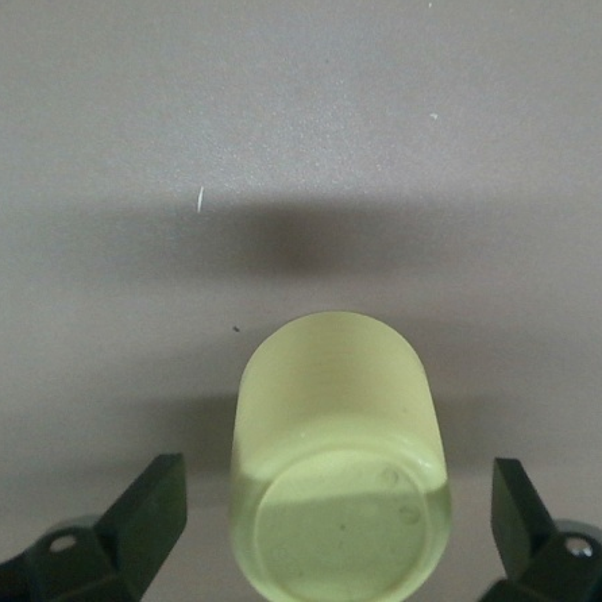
what depth is the yellow cup @ (343, 475) at
Round it. Say it as you would aloud. Don't guess: give "n/a" if it isn't shown. Answer: five inches
